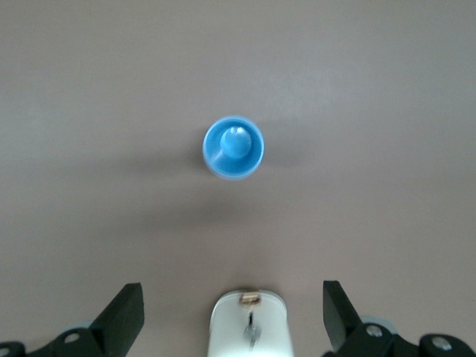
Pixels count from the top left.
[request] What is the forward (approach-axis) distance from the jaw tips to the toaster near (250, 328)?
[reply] About 28.1 cm.
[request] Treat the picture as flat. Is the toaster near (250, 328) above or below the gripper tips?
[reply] Below.
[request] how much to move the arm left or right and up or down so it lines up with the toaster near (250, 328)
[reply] Right by 0.9 cm / down by 20.9 cm.
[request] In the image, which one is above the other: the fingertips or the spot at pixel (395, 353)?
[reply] The fingertips.
